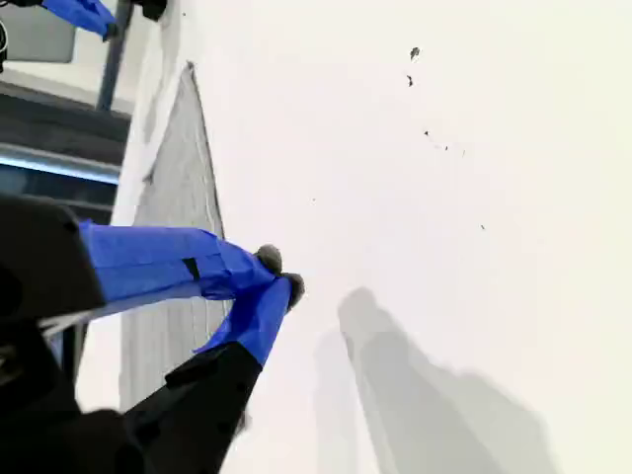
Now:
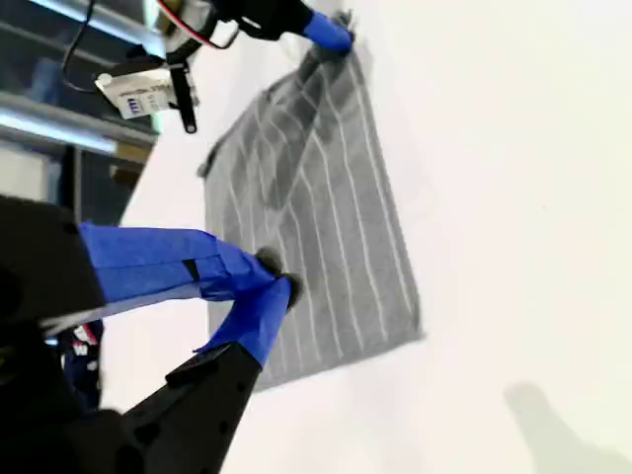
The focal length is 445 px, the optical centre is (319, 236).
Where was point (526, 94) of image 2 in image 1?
[295, 107]
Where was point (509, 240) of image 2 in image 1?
[297, 260]
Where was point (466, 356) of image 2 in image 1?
[280, 418]
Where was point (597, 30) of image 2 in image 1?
[329, 22]
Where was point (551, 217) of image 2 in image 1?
[320, 220]
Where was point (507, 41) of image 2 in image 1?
[281, 69]
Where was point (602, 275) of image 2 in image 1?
[361, 266]
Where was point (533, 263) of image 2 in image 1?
[314, 277]
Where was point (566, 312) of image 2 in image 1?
[342, 325]
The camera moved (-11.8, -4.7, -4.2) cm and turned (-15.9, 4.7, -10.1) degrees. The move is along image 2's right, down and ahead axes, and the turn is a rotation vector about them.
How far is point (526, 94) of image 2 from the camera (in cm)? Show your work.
In image 1: (295, 107)
Lens distortion: small
Without the rotation = (295, 107) rotated by (15.9, -4.7, 10.1) degrees = (291, -50)
Parallax in x = 291 - 526 = -235 px
Pixels from centre = 291 - 319 = -28 px
Depth = (focal length * move right - pixels from centre * move ahead) / parallax = (445 * (-11.8) - (-28) * (-4.2)) / (-235) = (-5251 - 117.6) / (-235) = -5368.6 / (-235) = 22.8 cm
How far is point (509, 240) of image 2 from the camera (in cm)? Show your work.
In image 1: (297, 260)
Lens distortion: small
Without the rotation = (297, 260) rotated by (15.9, -4.7, 10.1) degrees = (266, 127)
Parallax in x = 266 - 509 = -243 px
Pixels from centre = 266 - 319 = -53 px
Depth = (focal length * move right - pixels from centre * move ahead) / parallax = (445 * (-11.8) - (-53) * (-4.2)) / (-243) = (-5251 - 222.6) / (-243) = -5473.6 / (-243) = 22.5 cm
